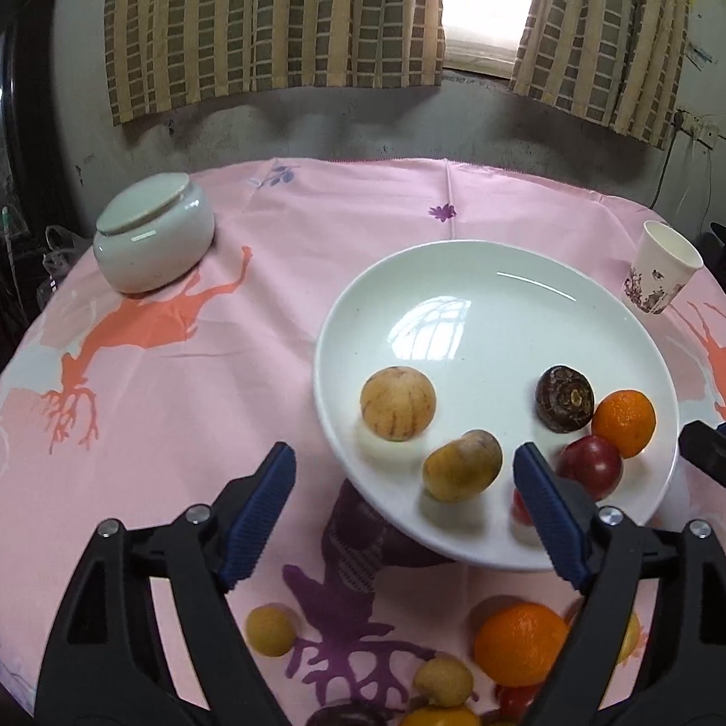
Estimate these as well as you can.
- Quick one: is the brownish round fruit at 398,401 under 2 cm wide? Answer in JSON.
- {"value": false}
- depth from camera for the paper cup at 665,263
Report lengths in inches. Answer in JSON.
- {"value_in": 9.2}
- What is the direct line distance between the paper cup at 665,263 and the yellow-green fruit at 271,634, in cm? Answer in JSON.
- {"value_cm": 38.5}
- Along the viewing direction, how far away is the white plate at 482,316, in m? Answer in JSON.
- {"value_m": 0.263}
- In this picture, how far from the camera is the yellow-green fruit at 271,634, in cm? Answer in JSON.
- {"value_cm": 11.2}
